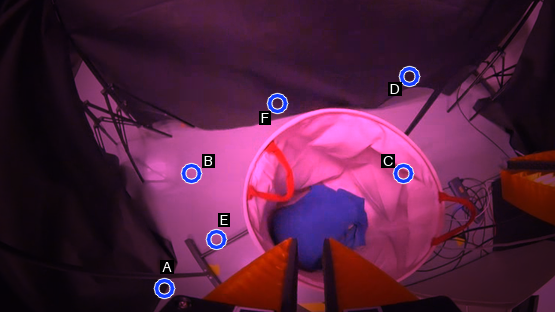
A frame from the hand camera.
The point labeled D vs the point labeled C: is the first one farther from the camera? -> Yep
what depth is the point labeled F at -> 78.6 cm
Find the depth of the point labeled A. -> 66.2 cm
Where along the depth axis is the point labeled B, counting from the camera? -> 82.6 cm
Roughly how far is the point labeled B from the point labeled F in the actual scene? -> 41.1 cm
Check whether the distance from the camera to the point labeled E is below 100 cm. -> Yep
